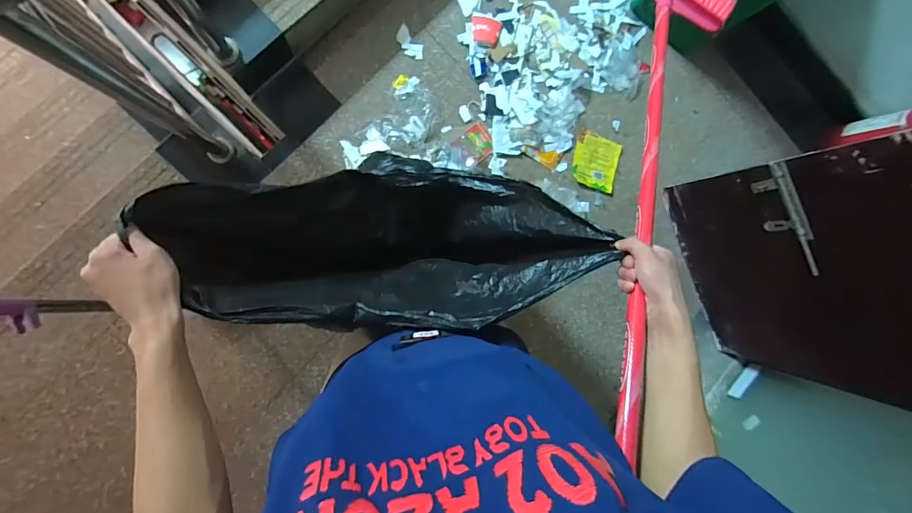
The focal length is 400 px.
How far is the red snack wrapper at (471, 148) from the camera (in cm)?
144.5
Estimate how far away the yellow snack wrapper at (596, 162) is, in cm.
153.3
